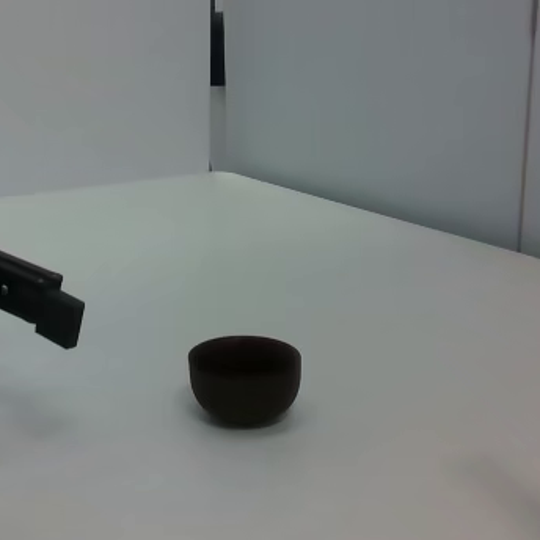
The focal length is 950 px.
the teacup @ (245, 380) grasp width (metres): 0.049
